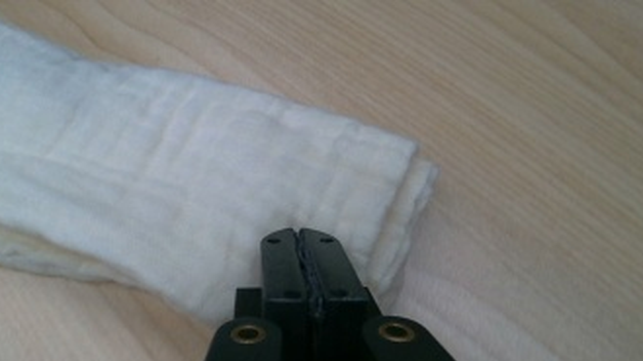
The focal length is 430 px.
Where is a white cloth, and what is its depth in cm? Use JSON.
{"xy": [126, 172], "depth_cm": 11.2}
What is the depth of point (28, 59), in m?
0.141
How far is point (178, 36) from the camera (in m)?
0.157
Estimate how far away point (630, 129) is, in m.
0.133
